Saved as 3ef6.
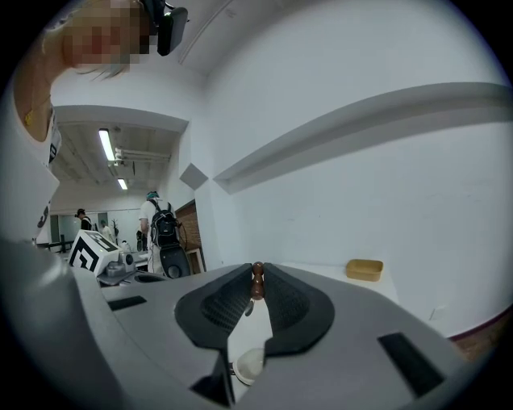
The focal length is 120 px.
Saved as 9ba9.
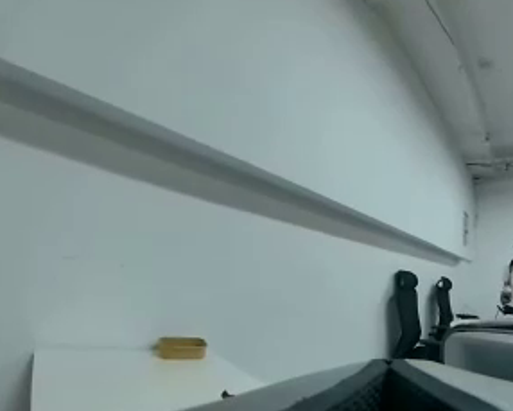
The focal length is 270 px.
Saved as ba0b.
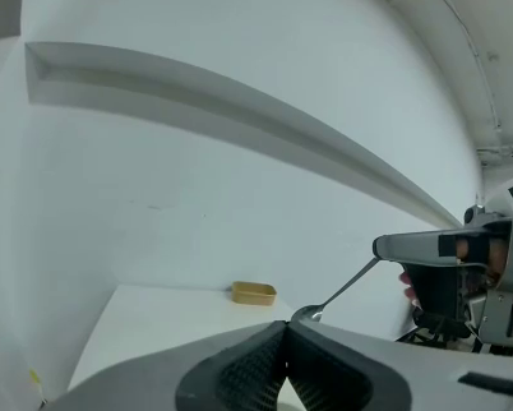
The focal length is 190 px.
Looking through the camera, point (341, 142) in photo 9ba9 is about 150.8 cm away.
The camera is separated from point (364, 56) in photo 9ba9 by 172.1 cm.
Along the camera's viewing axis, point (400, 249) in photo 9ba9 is 218.6 cm out.
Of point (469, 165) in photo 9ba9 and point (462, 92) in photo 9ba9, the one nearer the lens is point (462, 92) in photo 9ba9.
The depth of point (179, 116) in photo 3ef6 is 98.8 cm.
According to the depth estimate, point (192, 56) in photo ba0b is 53.3 cm from the camera.
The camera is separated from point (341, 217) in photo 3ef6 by 55.6 cm.
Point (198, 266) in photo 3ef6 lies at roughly 191.9 cm from the camera.
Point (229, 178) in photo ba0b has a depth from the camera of 75.7 cm.
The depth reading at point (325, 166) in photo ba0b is 93.6 cm.
